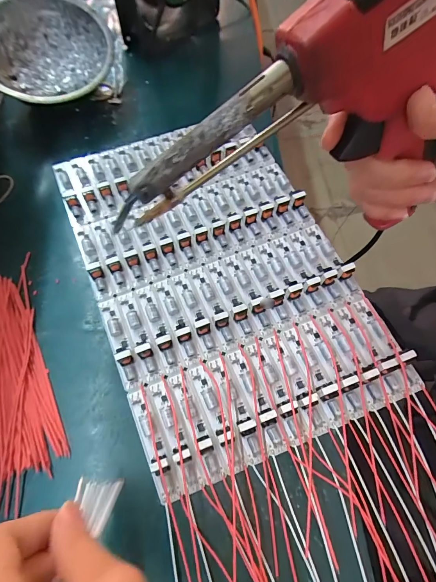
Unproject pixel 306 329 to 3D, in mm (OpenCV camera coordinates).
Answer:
(66, 31, 234)

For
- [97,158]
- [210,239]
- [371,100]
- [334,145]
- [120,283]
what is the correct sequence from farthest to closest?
[97,158]
[210,239]
[120,283]
[334,145]
[371,100]

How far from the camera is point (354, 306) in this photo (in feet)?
0.794

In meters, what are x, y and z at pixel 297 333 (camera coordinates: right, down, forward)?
(0.059, 0.034, 0.232)

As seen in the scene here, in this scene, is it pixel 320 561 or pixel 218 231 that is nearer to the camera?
pixel 320 561

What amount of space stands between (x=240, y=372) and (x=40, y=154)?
296 mm

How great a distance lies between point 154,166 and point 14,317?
0.552 ft

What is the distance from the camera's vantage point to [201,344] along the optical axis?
225 mm

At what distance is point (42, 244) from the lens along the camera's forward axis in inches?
10.86

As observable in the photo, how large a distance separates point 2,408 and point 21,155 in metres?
0.260

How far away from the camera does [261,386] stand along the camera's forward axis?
0.697 feet

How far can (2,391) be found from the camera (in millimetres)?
198

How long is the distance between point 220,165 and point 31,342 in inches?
7.26

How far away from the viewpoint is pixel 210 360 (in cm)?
22.0

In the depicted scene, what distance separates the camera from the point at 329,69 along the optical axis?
0.144 meters

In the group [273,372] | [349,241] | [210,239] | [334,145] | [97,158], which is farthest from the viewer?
[349,241]

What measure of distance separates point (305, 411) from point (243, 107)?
0.177 m

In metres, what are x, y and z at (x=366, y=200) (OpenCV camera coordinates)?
(0.100, -0.059, 0.225)

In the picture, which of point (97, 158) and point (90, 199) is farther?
point (97, 158)

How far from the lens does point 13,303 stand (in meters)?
0.233

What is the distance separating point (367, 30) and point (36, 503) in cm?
29.4

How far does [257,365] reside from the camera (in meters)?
0.219

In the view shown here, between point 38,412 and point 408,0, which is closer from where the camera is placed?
point 408,0
